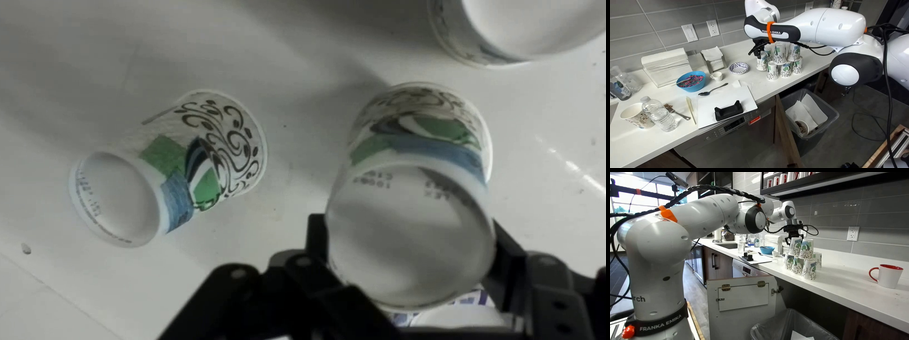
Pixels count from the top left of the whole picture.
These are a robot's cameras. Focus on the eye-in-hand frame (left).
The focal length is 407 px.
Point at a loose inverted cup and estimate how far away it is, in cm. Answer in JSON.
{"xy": [170, 168], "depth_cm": 22.6}
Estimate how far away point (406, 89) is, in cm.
21.9
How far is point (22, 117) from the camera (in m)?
0.358
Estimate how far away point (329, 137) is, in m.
0.296
